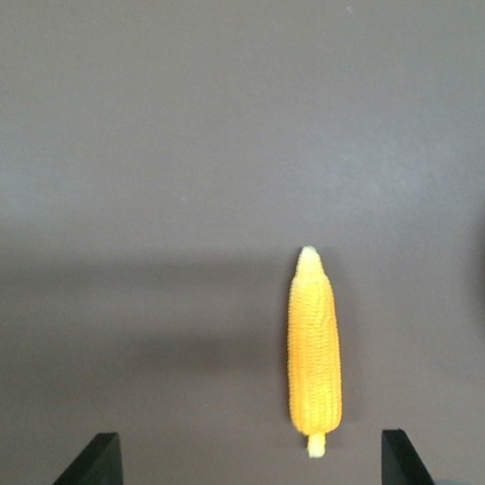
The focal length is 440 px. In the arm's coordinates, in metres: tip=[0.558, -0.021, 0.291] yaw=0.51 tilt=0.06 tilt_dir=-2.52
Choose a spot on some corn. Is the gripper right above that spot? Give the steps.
Corn: pixel (313, 342)
Where the gripper would land: (284, 301)
Offset right in the picture ≈ 0.029 m
Offset up in the picture ≈ -0.032 m
Picture right, in the arm's axes = (cos(yaw), sin(yaw)) = (cos(0.51), sin(0.51)) = (0.873, 0.488)
Picture up, in the arm's axes = (-sin(yaw), cos(yaw)) = (-0.488, 0.873)
Move = offset right · picture right + offset up · picture up = 0.029 · (0.873, 0.488) + (-0.032) · (-0.488, 0.873) = (0.041, -0.014) m
Goal = tip + move = (0.558, -0.021) + (0.041, -0.014) = (0.599, -0.035) m
Length of the move = √(0.041² + (-0.014)²) = 0.043 m
Lined up (within 0.02 m)? 0.043 ≥ 0.02, so no
